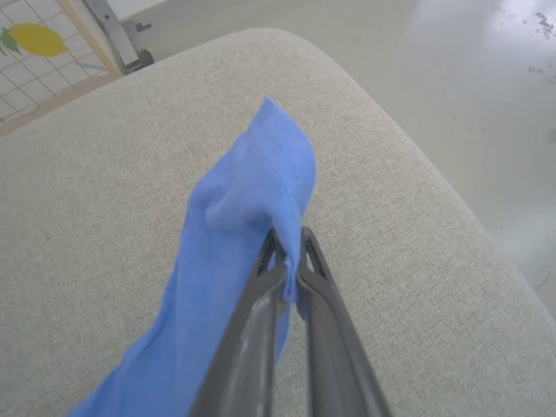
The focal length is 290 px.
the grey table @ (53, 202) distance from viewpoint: 24cm
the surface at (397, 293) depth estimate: 19cm
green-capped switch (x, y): no green-capped switch in view
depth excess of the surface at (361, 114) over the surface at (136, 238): 4cm
